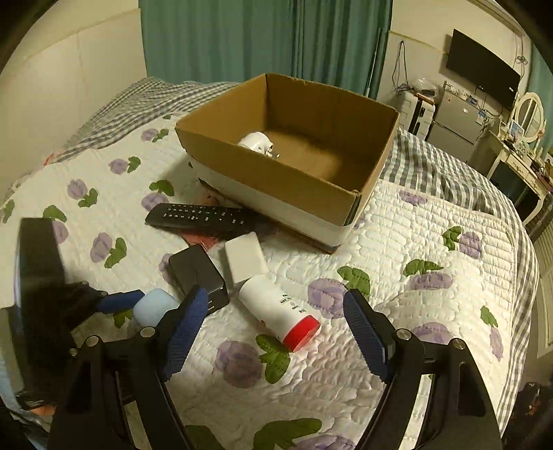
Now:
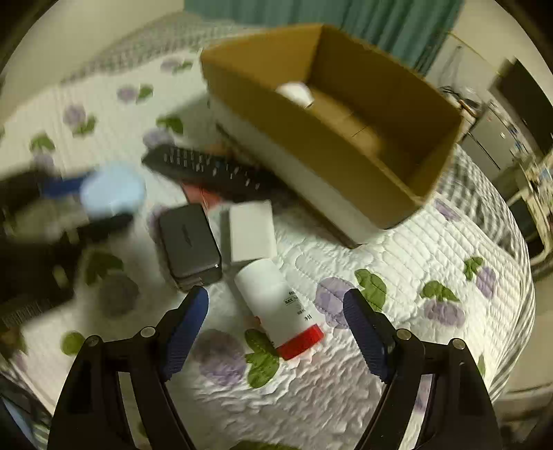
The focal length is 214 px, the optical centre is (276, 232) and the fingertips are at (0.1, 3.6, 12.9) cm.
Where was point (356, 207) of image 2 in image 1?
[320, 217]
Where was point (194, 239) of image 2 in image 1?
[200, 271]
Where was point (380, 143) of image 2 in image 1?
[337, 161]
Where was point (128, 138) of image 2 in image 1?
[129, 203]
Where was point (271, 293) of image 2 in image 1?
[267, 298]
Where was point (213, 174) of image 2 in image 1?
[206, 220]
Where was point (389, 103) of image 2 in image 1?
[336, 125]
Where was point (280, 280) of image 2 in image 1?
[274, 288]
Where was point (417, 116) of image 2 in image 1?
[361, 127]
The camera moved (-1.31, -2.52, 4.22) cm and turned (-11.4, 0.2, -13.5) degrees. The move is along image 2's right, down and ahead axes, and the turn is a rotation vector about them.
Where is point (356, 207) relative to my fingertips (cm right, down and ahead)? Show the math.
Same point in image 1: (320, 217)
Lens distortion: too large to triangulate
Estimated depth ≈ 14.0 cm
Right of the camera ≈ 5.6 cm
Down from the camera ≈ -1.7 cm
From the fingertips = (right, down, depth) − fingertips = (5.6, -1.7, 14.0) − (0.1, 3.6, 12.9) = (5.5, -5.3, 1.1) cm
Between the fingers? no
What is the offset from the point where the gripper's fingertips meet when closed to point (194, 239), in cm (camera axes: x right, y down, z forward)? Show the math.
Same point in image 1: (200, 271)
Lens distortion: small
Corrected for the turn = (200, 271) rotated by (11.4, -0.2, 13.5) degrees = (198, 210)
Disparity in y = 210 − 239 = -29 px
Pixels from centre = 210 − 232 = -22 px
Depth = (focal length × move down − pixels from centre × move ahead) ÷ disparity = (214 × (-2.52) − (-22) × 4.22) ÷ (-29) = (-539.28 − (-92.84)) ÷ (-29) = -446.44 ÷ (-29) = 15.4 cm
Right of the camera ≈ -6.2 cm
Down from the camera ≈ 0.5 cm
From the fingertips = (right, down, depth) − fingertips = (-6.2, 0.5, 15.4) − (0.1, 3.6, 12.9) = (-6.3, -3.1, 2.5) cm
Between the fingers? no
